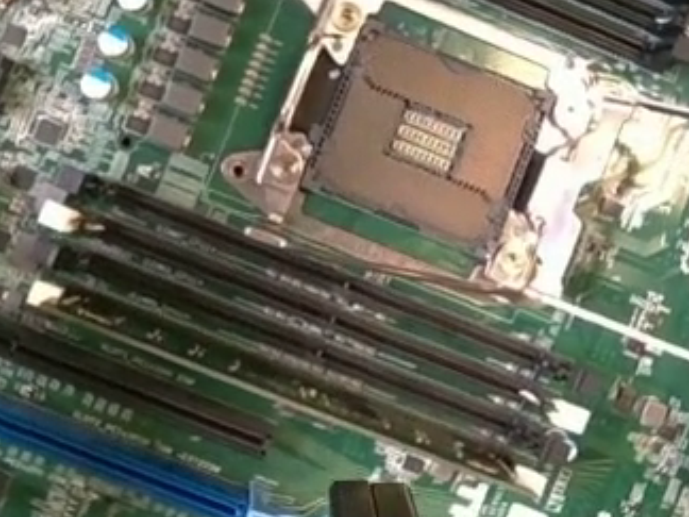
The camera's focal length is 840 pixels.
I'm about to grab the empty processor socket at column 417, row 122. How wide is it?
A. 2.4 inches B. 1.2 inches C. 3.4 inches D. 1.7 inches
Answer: A
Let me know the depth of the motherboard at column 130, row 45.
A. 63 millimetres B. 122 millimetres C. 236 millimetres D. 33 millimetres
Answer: C
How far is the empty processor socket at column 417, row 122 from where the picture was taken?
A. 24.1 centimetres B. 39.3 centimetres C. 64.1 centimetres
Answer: A
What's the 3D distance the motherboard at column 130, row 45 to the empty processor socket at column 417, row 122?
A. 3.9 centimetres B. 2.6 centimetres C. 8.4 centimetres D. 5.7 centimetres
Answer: C
